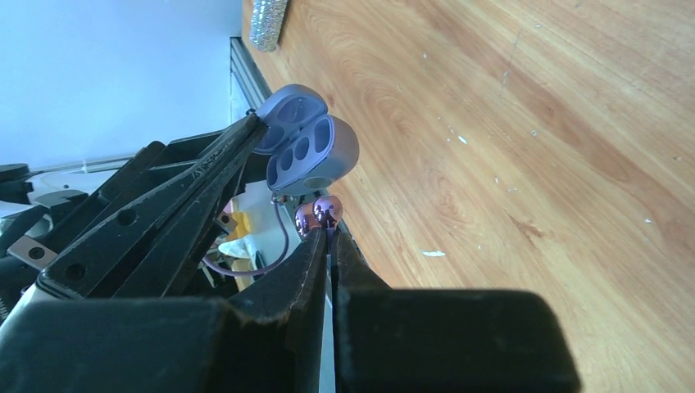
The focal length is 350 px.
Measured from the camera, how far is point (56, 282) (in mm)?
160

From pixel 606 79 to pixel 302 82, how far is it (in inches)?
14.36

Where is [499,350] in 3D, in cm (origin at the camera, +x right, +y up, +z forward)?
(1.4, -1.4, 3.0)

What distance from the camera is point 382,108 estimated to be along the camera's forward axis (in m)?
0.322

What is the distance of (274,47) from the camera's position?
0.501m

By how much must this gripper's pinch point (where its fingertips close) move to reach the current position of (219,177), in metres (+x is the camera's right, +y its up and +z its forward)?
(-0.059, 0.027, 0.034)

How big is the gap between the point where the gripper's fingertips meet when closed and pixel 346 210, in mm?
285

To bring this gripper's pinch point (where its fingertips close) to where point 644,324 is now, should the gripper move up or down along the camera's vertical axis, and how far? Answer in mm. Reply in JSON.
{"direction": "down", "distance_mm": 46}

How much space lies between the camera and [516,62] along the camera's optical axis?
20.0 centimetres

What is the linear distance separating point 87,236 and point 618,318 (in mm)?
271

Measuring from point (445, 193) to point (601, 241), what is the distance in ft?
0.366

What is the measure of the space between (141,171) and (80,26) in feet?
1.854

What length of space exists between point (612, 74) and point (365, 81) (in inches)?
8.34

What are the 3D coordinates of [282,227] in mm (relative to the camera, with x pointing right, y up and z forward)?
(-113, -60, 644)

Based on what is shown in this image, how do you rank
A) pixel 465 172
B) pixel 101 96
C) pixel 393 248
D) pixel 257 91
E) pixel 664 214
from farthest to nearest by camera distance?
pixel 101 96, pixel 257 91, pixel 393 248, pixel 465 172, pixel 664 214

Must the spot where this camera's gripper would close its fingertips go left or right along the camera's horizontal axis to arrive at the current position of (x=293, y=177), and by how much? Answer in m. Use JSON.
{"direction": "left", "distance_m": 0.022}

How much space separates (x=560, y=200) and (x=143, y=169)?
24.3cm

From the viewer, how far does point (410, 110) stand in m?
0.290

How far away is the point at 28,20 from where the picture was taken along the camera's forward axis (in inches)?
21.70

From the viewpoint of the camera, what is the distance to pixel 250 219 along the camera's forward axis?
944 millimetres

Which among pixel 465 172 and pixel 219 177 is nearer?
pixel 219 177

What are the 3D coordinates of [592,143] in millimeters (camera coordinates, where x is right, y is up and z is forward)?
(124, 26, 175)

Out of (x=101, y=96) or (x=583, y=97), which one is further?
(x=101, y=96)

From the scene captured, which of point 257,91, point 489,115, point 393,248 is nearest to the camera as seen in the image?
point 489,115

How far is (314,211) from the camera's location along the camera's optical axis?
5.91 inches

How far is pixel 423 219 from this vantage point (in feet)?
1.003

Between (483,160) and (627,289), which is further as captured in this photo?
(483,160)
